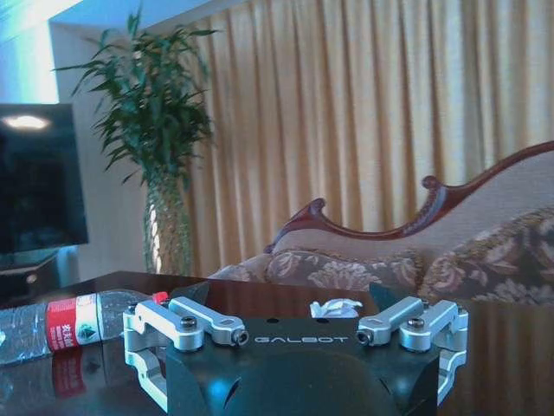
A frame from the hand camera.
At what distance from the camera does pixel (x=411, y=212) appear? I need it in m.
2.104 m
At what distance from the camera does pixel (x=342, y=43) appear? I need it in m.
2.197 m
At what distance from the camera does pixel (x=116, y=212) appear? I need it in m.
2.773 m
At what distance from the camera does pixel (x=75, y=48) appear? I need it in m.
2.467 m
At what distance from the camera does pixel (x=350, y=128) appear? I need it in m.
2.245 m
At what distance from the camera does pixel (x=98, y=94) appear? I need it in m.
2.640 m
